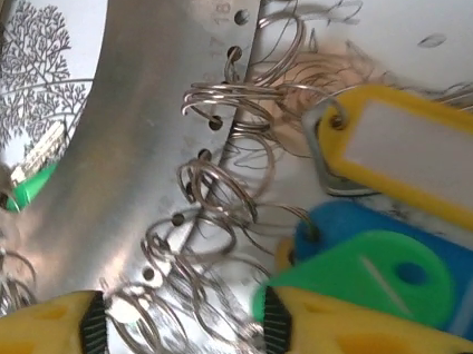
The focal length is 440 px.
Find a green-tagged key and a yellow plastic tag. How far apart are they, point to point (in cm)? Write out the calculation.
Green-tagged key: pixel (385, 272), depth ~ 8.8 cm
Yellow plastic tag: pixel (452, 163), depth ~ 9.1 cm
Difference in the image plane ~ 2.7 cm
Depth difference = 9.1 - 8.8 = 0.3 cm
Straight-line distance = sqrt(difference in the image plane**2 + depth difference**2) = sqrt(2.7**2 + 0.3**2) = 2.7 cm
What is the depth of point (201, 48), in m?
0.12
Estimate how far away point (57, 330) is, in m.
0.07
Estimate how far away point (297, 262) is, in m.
0.10
